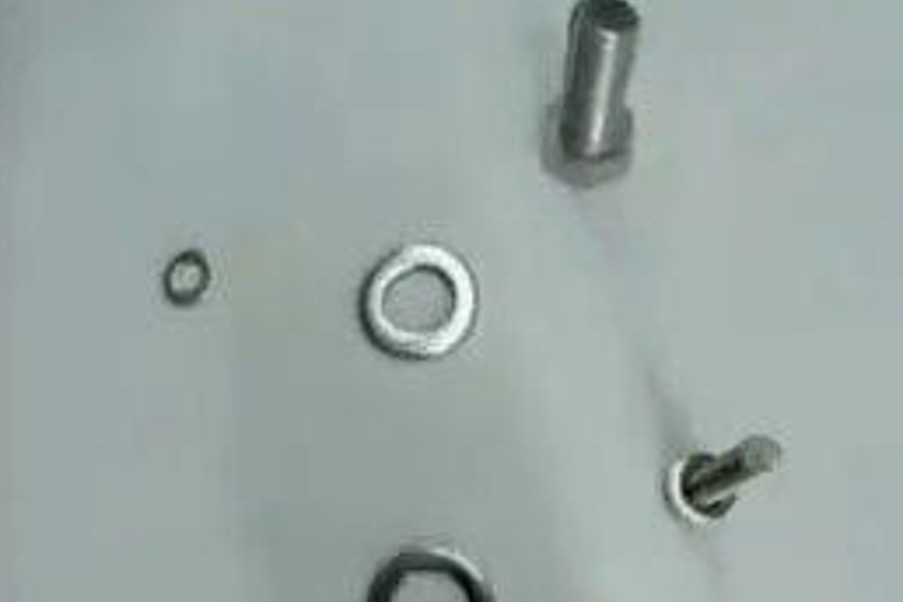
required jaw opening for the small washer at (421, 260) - 3.4 centimeters
